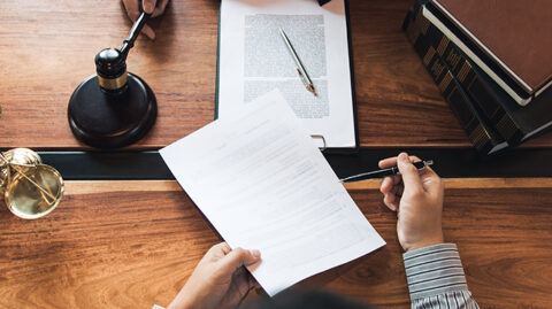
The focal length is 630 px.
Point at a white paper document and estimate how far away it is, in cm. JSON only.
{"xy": [270, 192], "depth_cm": 92.9}
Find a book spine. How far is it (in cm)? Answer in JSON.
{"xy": [453, 91], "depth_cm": 99.3}
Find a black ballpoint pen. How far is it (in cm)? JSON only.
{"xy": [383, 172], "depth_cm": 93.5}
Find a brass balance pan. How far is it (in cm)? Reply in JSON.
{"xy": [35, 192], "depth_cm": 91.1}
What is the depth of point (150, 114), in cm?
96.5
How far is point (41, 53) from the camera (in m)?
1.011
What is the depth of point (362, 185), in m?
0.954
